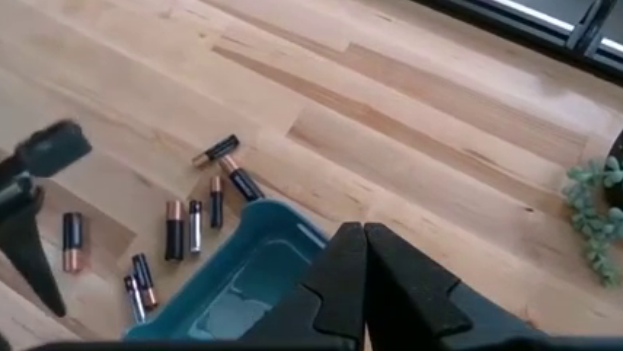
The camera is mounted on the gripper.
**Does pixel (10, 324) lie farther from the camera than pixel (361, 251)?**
Yes

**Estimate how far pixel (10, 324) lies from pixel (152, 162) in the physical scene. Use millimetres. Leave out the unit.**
167

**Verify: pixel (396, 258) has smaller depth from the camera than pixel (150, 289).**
Yes

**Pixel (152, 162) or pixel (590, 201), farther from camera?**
pixel (152, 162)

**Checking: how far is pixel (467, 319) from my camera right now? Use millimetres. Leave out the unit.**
63

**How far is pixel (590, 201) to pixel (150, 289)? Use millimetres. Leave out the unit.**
353

